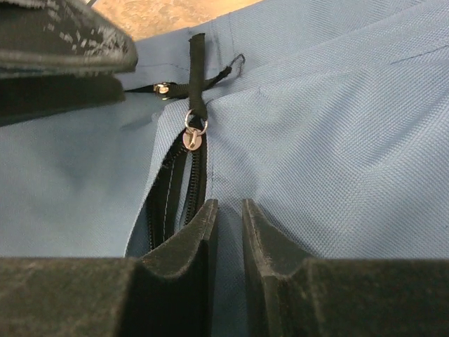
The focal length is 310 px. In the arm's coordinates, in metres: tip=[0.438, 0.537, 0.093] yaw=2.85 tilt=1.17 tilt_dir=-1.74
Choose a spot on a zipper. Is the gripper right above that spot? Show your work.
Zipper: at (175, 189)
Spot straight below the gripper: (229, 204)
Error right in the image ≈ -0.026 m
Error up in the image ≈ 0.008 m
Image right, in the arm's axes = (cos(yaw), sin(yaw)) = (cos(2.85), sin(2.85)) = (-0.958, 0.287)
Image up, in the arm's axes = (-sin(yaw), cos(yaw)) = (-0.287, -0.958)
Move = error right · image right + error up · image up = -0.026 · (-0.958, 0.287) + 0.008 · (-0.287, -0.958) = (0.023, -0.015) m
Target = tip + move = (0.438, 0.537) + (0.023, -0.015) = (0.461, 0.522) m
Distance to move = √(0.023² + (-0.015)²) = 0.027 m
Lined up (within 0.02 m)? 0.027 ≥ 0.02, so no
